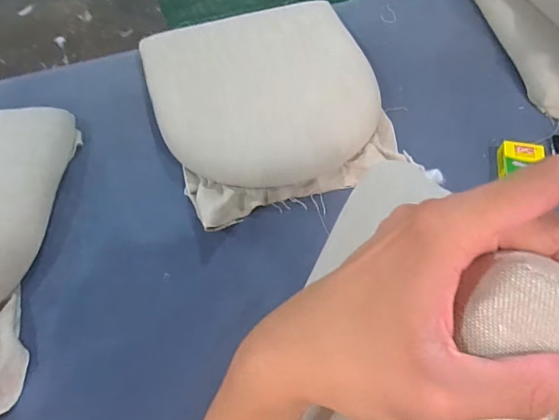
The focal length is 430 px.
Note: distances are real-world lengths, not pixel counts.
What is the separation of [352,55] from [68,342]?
0.745 metres

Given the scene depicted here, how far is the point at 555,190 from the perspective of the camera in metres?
0.142

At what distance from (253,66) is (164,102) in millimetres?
194

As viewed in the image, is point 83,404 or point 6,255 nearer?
point 83,404

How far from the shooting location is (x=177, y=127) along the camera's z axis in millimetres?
814

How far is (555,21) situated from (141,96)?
0.887 m

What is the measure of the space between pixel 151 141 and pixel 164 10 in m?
1.705

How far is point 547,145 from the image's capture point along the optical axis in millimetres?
859

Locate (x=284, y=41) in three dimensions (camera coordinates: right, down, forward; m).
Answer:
(0.011, -0.361, 0.928)

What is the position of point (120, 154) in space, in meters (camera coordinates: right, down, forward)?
(-0.313, -0.110, 0.875)

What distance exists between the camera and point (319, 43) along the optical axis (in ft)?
3.028

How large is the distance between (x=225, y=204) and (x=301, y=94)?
0.262 metres

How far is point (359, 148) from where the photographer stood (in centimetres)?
81.7

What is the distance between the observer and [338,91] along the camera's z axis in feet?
2.730

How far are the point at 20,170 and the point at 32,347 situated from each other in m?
0.300

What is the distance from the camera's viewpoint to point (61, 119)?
0.835 metres

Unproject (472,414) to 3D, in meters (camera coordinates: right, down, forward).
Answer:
(0.067, 0.070, 0.148)

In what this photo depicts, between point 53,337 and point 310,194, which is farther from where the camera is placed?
point 310,194

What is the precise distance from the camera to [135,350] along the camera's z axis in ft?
2.223

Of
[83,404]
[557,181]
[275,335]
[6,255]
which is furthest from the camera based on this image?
[6,255]

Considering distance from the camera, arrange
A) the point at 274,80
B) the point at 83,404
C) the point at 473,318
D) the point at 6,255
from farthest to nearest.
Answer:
the point at 274,80 → the point at 6,255 → the point at 83,404 → the point at 473,318

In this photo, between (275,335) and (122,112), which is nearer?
(275,335)

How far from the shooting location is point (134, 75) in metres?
0.958
